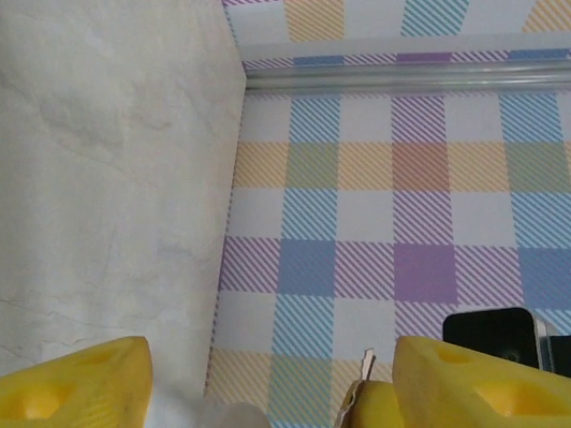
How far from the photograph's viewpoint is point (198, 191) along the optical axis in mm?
501

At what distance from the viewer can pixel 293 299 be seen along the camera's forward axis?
64.6 centimetres

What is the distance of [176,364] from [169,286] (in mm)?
93

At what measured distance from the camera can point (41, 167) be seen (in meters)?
0.239

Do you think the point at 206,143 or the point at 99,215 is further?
the point at 206,143

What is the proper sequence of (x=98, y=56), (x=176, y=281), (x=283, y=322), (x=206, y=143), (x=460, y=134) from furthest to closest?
(x=460, y=134), (x=283, y=322), (x=206, y=143), (x=176, y=281), (x=98, y=56)

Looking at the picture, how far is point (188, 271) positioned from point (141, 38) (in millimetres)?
255

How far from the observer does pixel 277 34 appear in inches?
26.42

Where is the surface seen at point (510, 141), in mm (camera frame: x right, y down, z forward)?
(363, -119, 690)

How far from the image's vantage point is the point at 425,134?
2.338 feet

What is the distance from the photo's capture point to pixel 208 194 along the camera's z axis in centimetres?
54.4

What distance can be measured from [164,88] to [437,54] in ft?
1.623

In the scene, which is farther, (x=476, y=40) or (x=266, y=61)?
(x=266, y=61)

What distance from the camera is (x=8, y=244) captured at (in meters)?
0.217

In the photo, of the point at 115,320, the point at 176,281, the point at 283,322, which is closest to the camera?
the point at 115,320

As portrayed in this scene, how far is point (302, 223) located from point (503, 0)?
1.422ft

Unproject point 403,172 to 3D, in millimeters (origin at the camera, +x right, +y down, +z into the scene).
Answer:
(191, -69, 695)

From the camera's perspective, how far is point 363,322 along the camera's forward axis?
24.58 inches

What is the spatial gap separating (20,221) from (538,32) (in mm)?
727

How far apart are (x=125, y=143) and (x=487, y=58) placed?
624mm

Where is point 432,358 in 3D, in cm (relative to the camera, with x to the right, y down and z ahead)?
(2.7, 2.6, 7.8)

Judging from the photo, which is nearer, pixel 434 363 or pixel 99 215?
pixel 434 363

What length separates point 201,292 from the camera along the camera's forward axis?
20.79 inches
